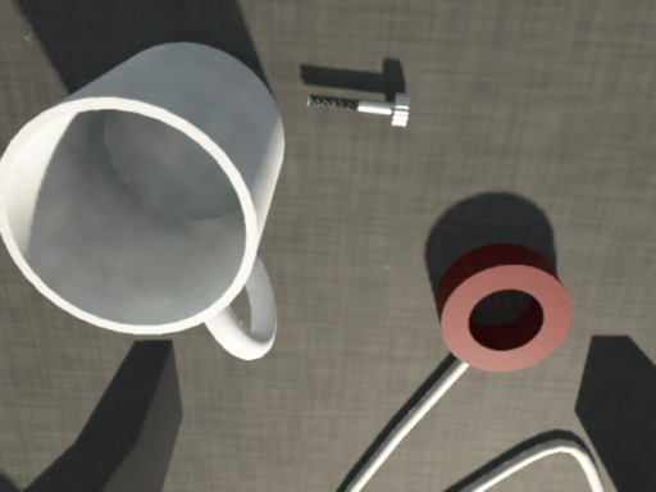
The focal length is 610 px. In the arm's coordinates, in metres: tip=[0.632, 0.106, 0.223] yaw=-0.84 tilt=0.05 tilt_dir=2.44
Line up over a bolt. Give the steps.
Bolt: at (368, 105)
Spot straight below the gripper: (363, 117)
Offset right in the image ≈ 0.002 m
Offset up in the image ≈ 0.007 m
Image right, in the arm's axes = (cos(yaw), sin(yaw)) = (cos(-0.84), sin(-0.84)) = (0.667, -0.745)
Image up, in the arm's axes = (-sin(yaw), cos(yaw)) = (0.745, 0.667)
Move = offset right · image right + offset up · image up = 0.002 · (0.667, -0.745) + 0.007 · (0.745, 0.667) = (0.007, 0.003) m
New position = tip + move = (0.632, 0.106) + (0.007, 0.003) = (0.639, 0.109) m
Distance to move = √(0.007² + 0.003²) = 0.008 m
Already lined up (within 0.02 m)? 0.008 < 0.02, so yes
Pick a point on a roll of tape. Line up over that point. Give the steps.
Roll of tape: at (511, 336)
Spot straight below the gripper: (363, 117)
Offset right in the image ≈ 0.070 m
Offset up in the image ≈ -0.097 m
Image right, in the arm's axes = (cos(yaw), sin(yaw)) = (cos(-0.84), sin(-0.84)) = (0.667, -0.745)
Image up, in the arm's axes = (-sin(yaw), cos(yaw)) = (0.745, 0.667)
Move = offset right · image right + offset up · image up = 0.070 · (0.667, -0.745) + (-0.097) · (0.745, 0.667) = (-0.026, -0.117) m
New position = tip + move = (0.632, 0.106) + (-0.026, -0.117) = (0.606, -0.011) m
Distance to move = √((-0.026)² + (-0.117)²) = 0.120 m
Already lined up (within 0.02 m)? 0.120 ≥ 0.02, so no
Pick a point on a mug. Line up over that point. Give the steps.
Mug: at (151, 196)
Spot straight below the gripper: (363, 117)
Offset right in the image ≈ -0.087 m
Offset up in the image ≈ -0.033 m
Image right, in the arm's axes = (cos(yaw), sin(yaw)) = (cos(-0.84), sin(-0.84)) = (0.667, -0.745)
Image up, in the arm's axes = (-sin(yaw), cos(yaw)) = (0.745, 0.667)
Move = offset right · image right + offset up · image up = -0.087 · (0.667, -0.745) + (-0.033) · (0.745, 0.667) = (-0.083, 0.043) m
New position = tip + move = (0.632, 0.106) + (-0.083, 0.043) = (0.549, 0.149) m
Distance to move = √((-0.083)² + 0.043²) = 0.093 m
Already lined up (within 0.02 m)? 0.093 ≥ 0.02, so no
